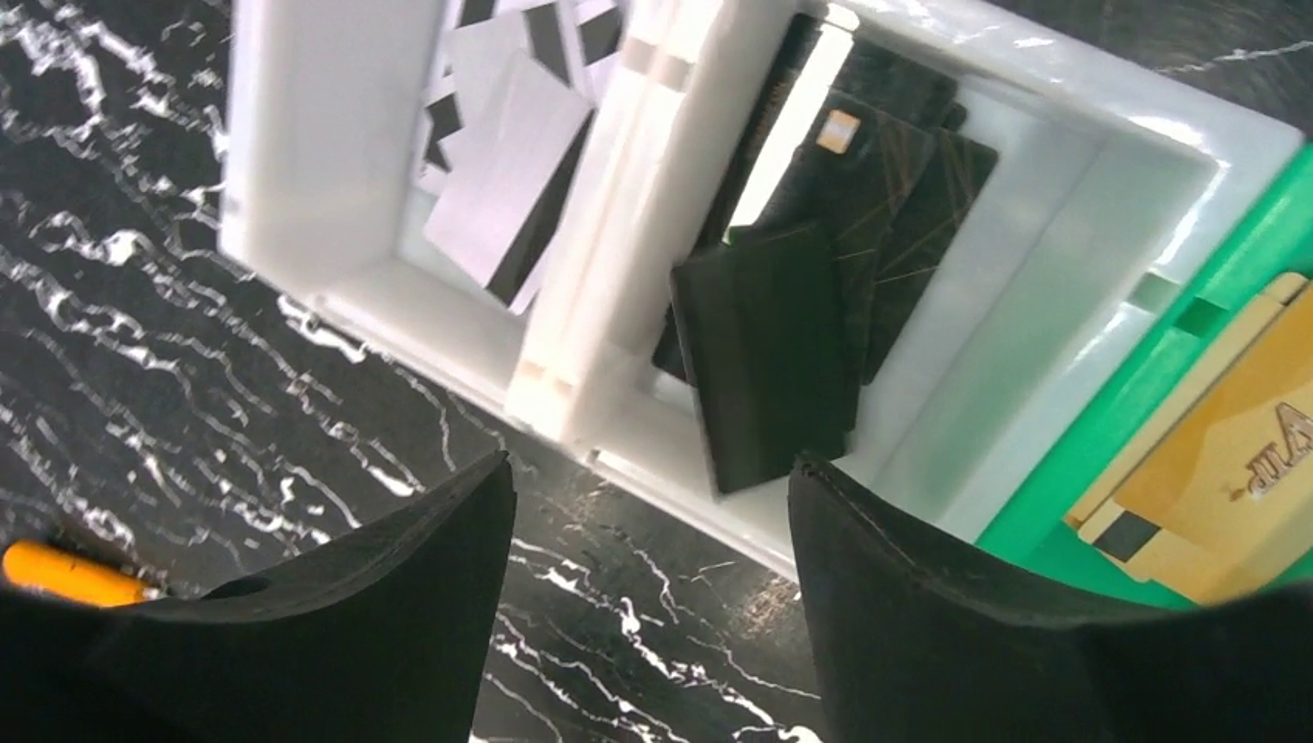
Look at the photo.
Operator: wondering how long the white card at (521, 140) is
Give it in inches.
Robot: roughly 3.3 inches
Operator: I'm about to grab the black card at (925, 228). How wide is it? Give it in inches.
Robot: roughly 0.7 inches
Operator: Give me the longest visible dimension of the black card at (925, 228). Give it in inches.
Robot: roughly 2.6 inches
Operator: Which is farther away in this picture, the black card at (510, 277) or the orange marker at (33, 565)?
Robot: the orange marker
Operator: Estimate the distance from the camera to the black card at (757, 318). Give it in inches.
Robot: roughly 8.6 inches
